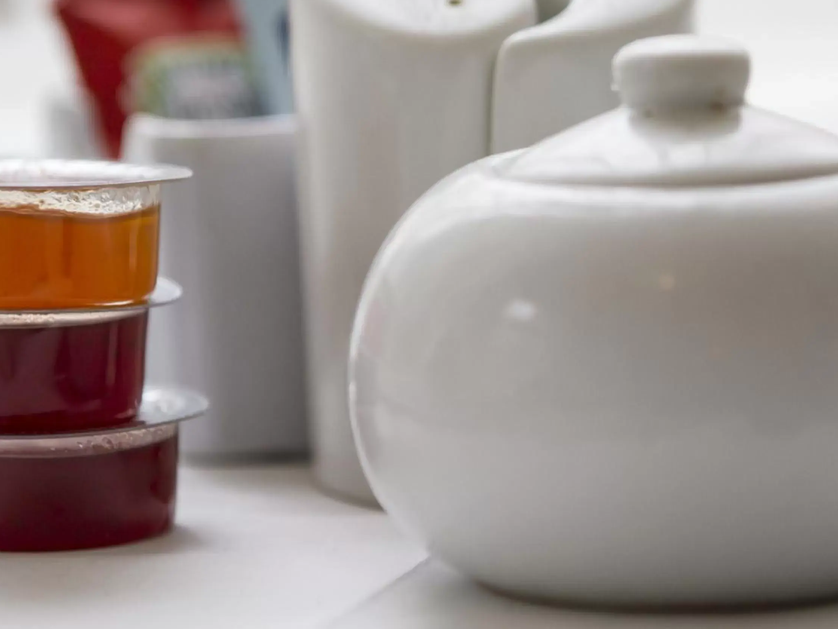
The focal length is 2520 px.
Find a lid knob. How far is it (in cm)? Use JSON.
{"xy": [681, 75], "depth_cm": 38.4}
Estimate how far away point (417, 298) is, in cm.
38.2
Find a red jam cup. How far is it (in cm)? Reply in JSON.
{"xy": [55, 482], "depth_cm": 43.8}
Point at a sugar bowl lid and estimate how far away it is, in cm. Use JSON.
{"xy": [683, 129], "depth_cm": 38.5}
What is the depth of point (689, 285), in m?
0.36
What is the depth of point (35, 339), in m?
0.43
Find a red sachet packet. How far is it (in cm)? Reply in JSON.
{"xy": [156, 52], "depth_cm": 55.1}
